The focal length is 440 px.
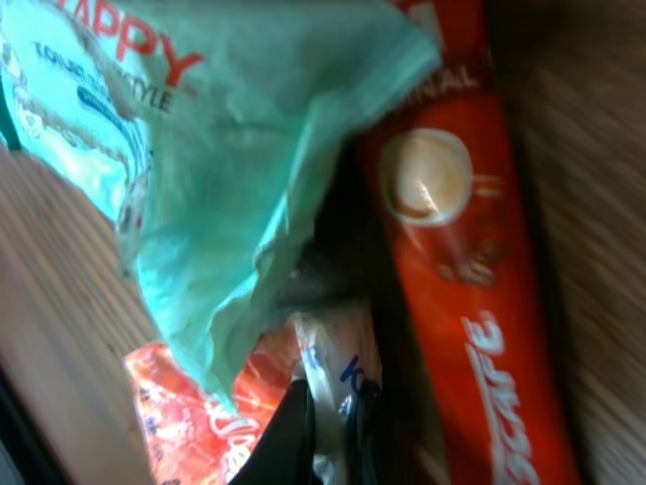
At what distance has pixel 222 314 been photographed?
7.9 cm

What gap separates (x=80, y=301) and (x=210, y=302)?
14.5cm

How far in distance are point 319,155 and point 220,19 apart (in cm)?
2.5

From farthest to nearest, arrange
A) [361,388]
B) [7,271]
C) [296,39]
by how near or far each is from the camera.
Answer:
[7,271]
[361,388]
[296,39]

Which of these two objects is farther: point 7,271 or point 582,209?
point 7,271

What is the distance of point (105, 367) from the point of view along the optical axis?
0.636 ft

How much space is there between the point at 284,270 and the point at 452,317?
3.1 centimetres

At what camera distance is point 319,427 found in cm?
8.0

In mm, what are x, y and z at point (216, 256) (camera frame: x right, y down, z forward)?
(-19, 2, 77)

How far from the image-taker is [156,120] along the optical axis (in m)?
0.071

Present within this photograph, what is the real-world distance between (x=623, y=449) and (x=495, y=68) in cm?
7.2

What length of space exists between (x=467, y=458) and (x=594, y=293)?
1.54 inches

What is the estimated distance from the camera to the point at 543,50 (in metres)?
0.071

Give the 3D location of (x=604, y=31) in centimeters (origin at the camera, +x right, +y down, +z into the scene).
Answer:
(4.4, -3.3, 6.6)

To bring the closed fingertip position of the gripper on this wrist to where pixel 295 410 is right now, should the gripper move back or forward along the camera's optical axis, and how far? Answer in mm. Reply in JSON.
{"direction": "back", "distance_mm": 18}

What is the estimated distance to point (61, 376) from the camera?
0.227m

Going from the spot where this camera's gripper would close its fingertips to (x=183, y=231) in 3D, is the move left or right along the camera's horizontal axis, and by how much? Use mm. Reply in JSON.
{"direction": "left", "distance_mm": 27}

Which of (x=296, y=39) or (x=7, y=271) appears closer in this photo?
(x=296, y=39)

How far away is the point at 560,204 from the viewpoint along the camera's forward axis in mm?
74

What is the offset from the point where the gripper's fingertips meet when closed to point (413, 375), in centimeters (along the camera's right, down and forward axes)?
(1.8, -0.4, 0.5)

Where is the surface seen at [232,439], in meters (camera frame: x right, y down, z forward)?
(-0.023, 0.050, 0.111)

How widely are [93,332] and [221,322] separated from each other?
14.3cm

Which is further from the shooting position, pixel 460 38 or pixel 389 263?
pixel 389 263

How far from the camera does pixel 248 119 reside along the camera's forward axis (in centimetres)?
6.9

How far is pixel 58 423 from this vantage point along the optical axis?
0.803ft

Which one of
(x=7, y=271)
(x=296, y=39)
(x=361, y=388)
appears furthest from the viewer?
(x=7, y=271)

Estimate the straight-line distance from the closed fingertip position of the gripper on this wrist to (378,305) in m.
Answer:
0.023
